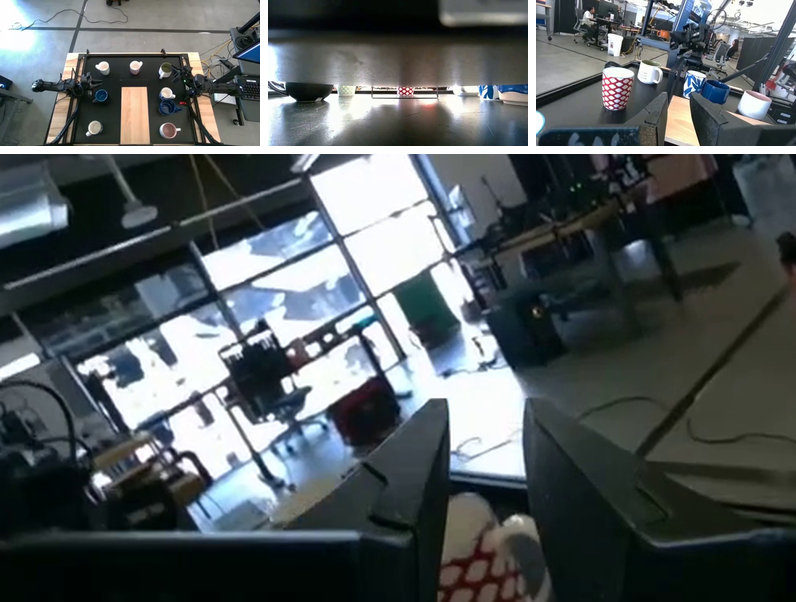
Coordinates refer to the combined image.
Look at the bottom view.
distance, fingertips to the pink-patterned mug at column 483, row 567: 259 millimetres.
